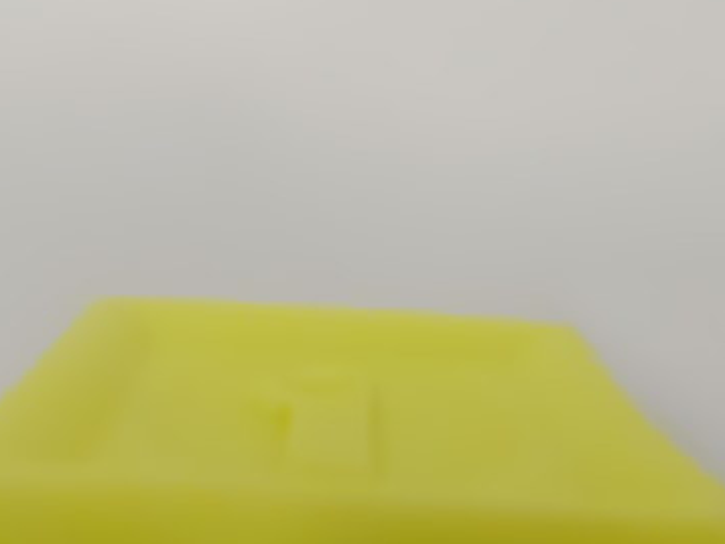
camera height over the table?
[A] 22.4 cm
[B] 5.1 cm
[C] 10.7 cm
[A] 22.4 cm

